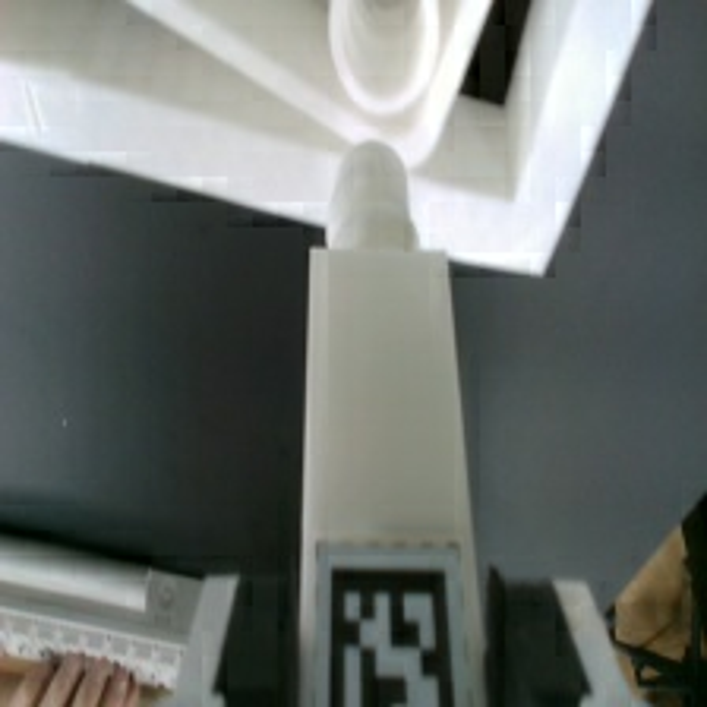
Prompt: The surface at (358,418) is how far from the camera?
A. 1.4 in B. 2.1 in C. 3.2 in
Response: C. 3.2 in

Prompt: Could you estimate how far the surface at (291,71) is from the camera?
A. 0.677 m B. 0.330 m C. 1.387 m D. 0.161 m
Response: D. 0.161 m

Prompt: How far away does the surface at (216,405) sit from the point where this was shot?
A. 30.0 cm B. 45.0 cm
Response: A. 30.0 cm

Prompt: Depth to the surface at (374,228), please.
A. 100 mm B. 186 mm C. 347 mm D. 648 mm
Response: A. 100 mm

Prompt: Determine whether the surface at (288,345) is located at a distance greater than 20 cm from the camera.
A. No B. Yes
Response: B. Yes

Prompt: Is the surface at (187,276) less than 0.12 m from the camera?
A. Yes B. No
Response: B. No

